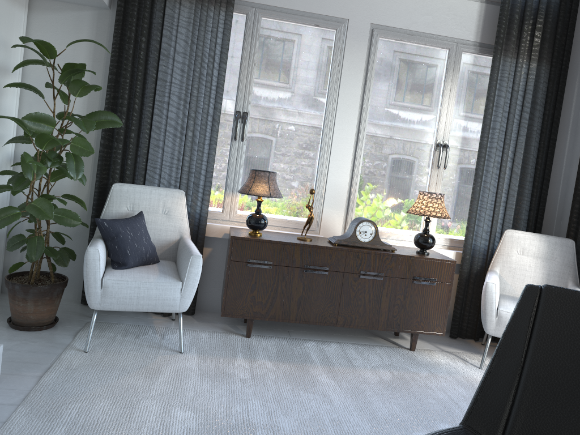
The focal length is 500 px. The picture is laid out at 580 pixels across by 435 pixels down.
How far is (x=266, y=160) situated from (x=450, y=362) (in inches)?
68.1

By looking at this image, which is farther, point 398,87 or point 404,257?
point 398,87

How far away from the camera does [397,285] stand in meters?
3.07

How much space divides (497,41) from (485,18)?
0.76 ft

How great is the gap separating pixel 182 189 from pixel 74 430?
1611 millimetres

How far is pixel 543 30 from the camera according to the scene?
3460 mm

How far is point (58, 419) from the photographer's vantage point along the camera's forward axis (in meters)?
1.88

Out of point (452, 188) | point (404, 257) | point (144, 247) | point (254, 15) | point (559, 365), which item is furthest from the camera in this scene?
point (452, 188)

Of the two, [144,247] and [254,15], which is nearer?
[144,247]

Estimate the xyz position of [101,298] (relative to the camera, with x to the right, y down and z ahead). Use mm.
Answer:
(-944, 504, 2508)

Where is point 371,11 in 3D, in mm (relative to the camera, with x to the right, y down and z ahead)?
(551, -1264, 3405)

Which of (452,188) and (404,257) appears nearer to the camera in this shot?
(404,257)

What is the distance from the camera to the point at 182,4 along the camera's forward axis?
3.11m

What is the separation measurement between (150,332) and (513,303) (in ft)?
7.16

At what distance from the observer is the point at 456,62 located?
3505 mm

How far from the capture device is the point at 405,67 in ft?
11.4

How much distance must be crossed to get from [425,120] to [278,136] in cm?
105

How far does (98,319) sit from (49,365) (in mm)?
681

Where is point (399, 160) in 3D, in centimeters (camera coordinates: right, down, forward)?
(77, -26, 354)

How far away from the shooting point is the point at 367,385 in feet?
8.38

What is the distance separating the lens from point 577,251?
3.35 meters

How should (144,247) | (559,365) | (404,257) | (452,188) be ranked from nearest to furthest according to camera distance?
(559,365) → (144,247) → (404,257) → (452,188)

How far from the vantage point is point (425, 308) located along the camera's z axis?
310cm
